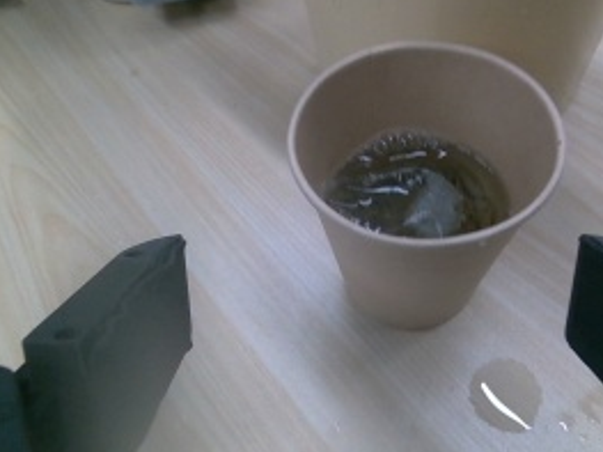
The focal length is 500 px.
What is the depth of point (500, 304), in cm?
19.4
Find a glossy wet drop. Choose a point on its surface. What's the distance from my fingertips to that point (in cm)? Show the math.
Where the fingertips would meet: pixel (372, 269), depth ≈ 11.2 cm
Glossy wet drop: pixel (507, 395), depth ≈ 17.6 cm
Forward = object depth − fingertip depth = 17.6 − 11.2 = 6.4 cm
Right of the fingertips ≈ 5.3 cm
Down from the fingertips ≈ 5.0 cm
Straight-line distance = √(forward² + right² + down²) = √(6.4² + 5.3² + 5.0²) = 9.7 cm
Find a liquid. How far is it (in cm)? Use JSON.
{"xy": [416, 180], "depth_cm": 17.0}
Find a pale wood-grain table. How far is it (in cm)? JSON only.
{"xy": [21, 164], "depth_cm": 25.5}
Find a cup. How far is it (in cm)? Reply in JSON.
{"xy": [423, 262], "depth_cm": 12.7}
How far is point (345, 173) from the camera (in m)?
0.17
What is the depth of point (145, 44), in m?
0.30
